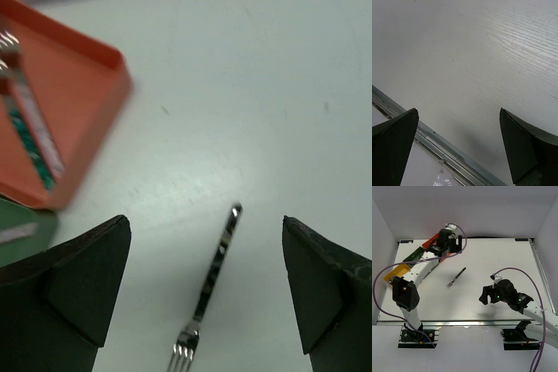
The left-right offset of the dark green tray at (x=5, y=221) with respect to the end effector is 23.4 cm left.
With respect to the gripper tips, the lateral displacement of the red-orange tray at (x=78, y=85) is 16.5 cm left.
